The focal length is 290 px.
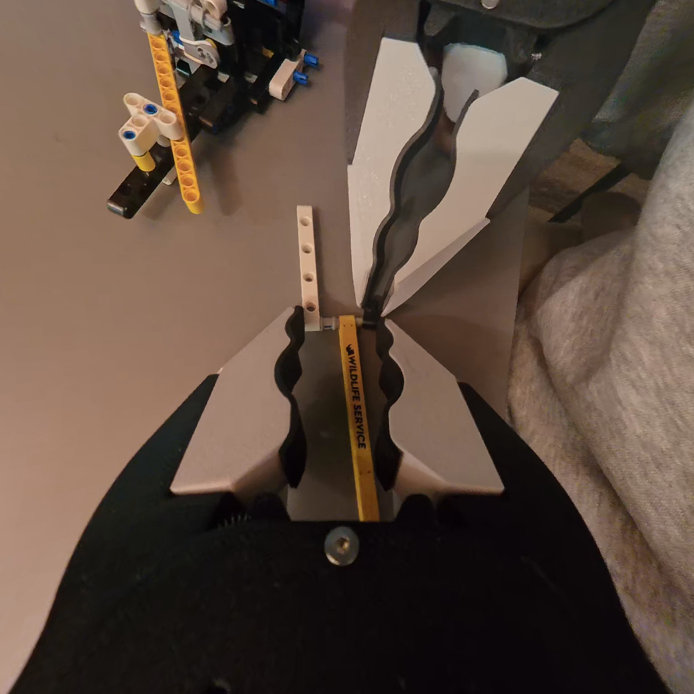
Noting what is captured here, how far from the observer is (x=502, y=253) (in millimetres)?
178

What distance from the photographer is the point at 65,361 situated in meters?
0.132

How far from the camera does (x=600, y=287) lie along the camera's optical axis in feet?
0.460

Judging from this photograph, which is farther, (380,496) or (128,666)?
(380,496)

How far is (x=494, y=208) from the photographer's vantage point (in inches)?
4.42

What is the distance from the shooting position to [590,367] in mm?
128

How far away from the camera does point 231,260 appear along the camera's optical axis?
15.3 centimetres

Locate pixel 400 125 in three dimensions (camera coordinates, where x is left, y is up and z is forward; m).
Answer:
(-0.020, 0.085, 0.112)

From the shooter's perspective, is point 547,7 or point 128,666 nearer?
point 128,666

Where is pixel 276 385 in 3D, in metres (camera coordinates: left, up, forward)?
(0.022, -0.012, 0.090)

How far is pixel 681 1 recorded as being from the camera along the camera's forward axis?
129 millimetres

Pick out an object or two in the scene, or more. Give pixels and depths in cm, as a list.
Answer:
- grey table (112,338): 13.7 cm
- white beam (308,262): 15.4 cm
- yellow beam (355,413): 13.9 cm

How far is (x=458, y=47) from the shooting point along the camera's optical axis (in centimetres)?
11.2

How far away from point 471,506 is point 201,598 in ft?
0.166

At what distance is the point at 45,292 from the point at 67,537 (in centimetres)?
10.8

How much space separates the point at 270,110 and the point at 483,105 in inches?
5.28

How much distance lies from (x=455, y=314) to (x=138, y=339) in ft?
0.536

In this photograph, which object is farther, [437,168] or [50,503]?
[437,168]
